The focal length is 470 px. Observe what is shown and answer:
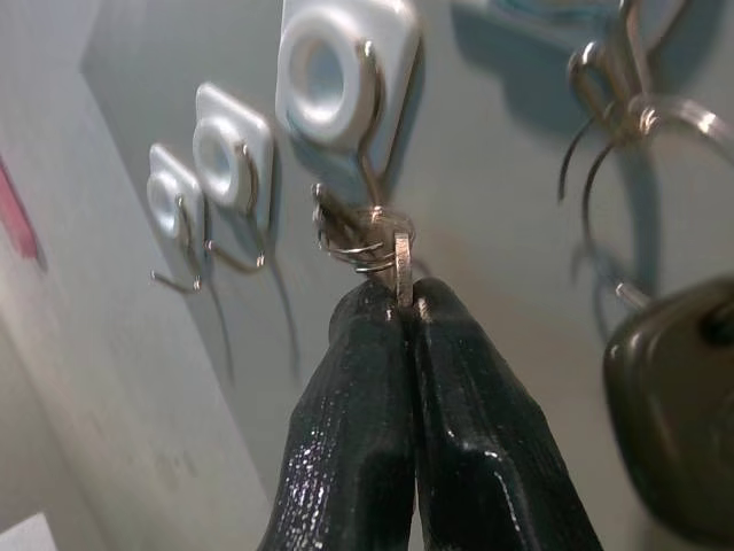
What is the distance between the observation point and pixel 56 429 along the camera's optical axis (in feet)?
3.12

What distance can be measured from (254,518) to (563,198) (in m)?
0.28

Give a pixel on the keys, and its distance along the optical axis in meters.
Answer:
(384, 248), 0.116 meters

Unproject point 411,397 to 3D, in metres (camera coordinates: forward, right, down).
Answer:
(0.070, 0.007, 0.019)

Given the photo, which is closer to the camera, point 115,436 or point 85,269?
point 85,269

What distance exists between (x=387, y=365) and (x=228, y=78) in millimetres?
122

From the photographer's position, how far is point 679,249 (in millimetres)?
73

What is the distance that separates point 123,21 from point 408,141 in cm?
16.0

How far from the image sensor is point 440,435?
0.06m

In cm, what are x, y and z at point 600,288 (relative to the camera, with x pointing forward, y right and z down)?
(8.4, 4.3, 0.3)

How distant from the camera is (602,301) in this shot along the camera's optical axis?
85 millimetres

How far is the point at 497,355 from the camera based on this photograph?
77 millimetres

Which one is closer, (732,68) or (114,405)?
(732,68)

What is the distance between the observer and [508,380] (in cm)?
7.0

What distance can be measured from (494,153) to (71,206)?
38.4 cm

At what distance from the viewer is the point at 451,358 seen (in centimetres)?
7.0

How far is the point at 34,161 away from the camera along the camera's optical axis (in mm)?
404

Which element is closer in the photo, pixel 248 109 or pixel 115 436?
pixel 248 109
